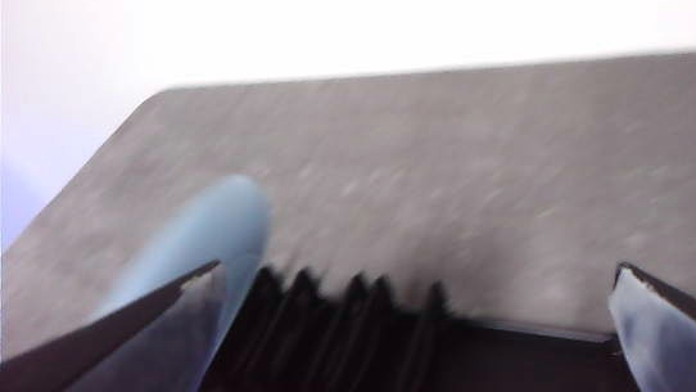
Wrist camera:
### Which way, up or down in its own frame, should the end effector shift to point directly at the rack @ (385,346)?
Down

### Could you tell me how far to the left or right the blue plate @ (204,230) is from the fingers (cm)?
16.0 centimetres left

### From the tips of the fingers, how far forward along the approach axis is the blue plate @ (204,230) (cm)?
Roughly 27.0 centimetres

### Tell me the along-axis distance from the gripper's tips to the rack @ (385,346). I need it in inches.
Roughly 11.8 inches

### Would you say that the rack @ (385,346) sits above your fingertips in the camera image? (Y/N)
N

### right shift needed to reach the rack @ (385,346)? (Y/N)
N

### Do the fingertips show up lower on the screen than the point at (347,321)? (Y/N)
N

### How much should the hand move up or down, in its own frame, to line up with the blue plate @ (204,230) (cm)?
13.0 centimetres down

